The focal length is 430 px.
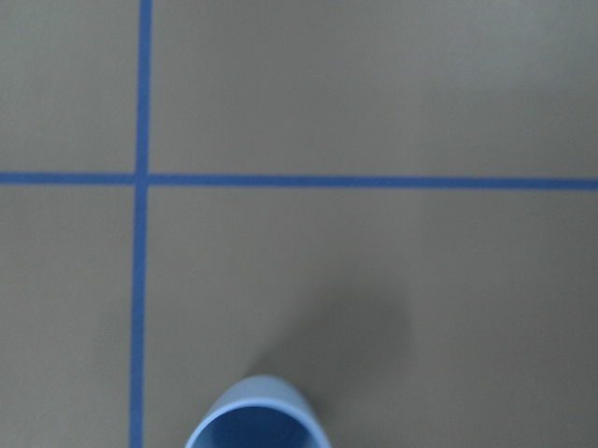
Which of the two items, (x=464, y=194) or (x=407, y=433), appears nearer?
(x=407, y=433)

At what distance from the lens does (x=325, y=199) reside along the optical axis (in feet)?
1.16

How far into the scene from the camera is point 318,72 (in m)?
0.37

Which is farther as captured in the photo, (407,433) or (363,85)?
(363,85)

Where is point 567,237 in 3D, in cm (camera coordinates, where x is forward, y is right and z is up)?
(36.4, 22.5, -0.9)

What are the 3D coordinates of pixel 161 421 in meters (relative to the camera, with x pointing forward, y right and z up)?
(0.326, -0.104, -0.147)

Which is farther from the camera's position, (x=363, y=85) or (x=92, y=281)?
(x=363, y=85)

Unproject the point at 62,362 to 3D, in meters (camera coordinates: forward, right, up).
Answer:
(0.327, -0.179, -0.103)

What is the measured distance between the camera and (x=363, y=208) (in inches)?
14.00

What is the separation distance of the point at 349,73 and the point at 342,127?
0.159 feet

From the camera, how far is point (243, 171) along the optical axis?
0.35m

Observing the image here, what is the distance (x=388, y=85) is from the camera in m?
0.37

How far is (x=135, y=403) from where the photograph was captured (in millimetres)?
327

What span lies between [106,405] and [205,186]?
182 mm

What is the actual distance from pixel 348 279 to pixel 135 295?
0.17 m

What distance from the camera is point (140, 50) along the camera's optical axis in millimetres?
359

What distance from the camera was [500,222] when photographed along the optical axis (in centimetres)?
36.2

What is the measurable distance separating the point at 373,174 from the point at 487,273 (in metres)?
0.12

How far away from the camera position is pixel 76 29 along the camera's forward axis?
359 mm

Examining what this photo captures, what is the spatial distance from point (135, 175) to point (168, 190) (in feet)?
0.10

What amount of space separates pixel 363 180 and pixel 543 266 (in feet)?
0.54
